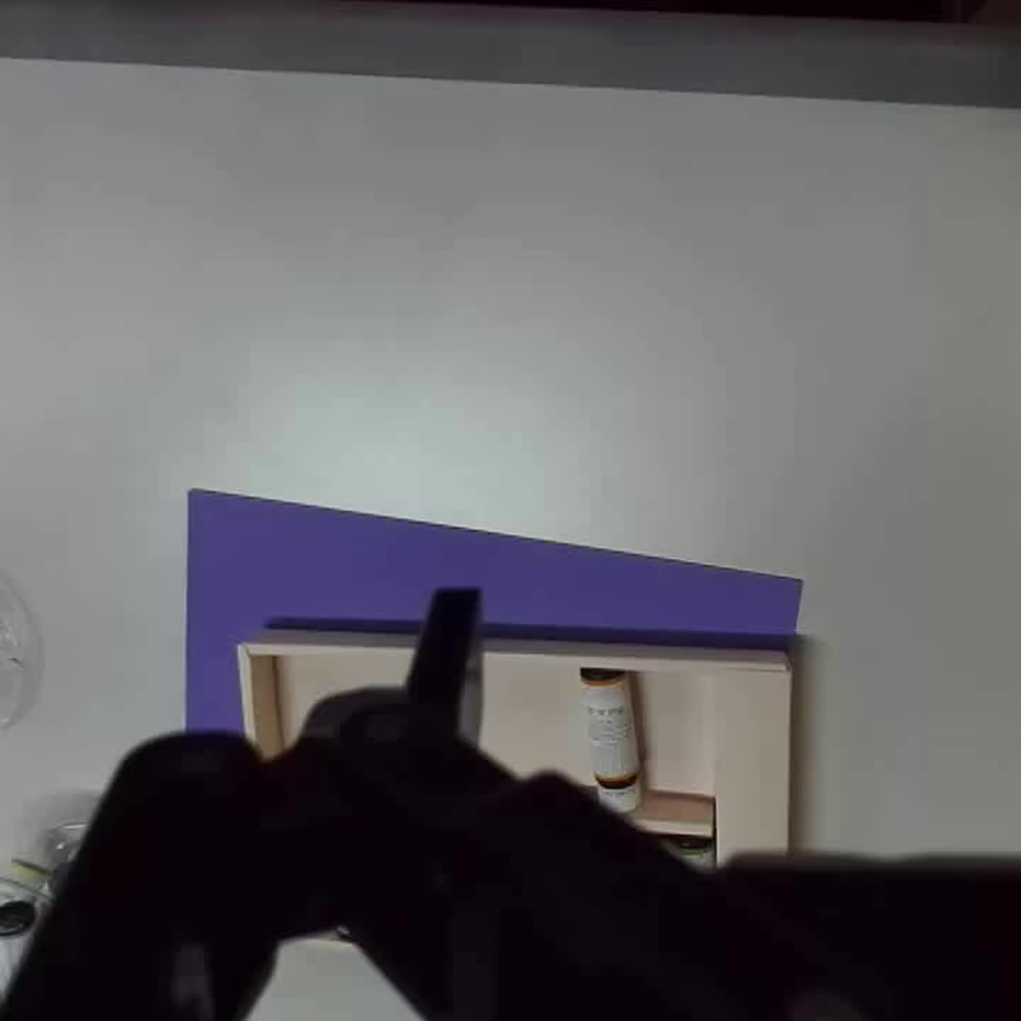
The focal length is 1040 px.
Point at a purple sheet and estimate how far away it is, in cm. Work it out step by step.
Location: (287, 558)
Edges: (186, 610), (797, 610)
Size in pixels = 797 − 186 = 611 px
Actual size ≈ 33.1 cm
Distance from the camera = focal length × actual size ÷ size in pixels = 1040 × 33.1 ÷ 611 = 56.3 cm
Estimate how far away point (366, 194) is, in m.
0.507
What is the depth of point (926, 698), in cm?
52.1
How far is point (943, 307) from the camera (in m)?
0.476
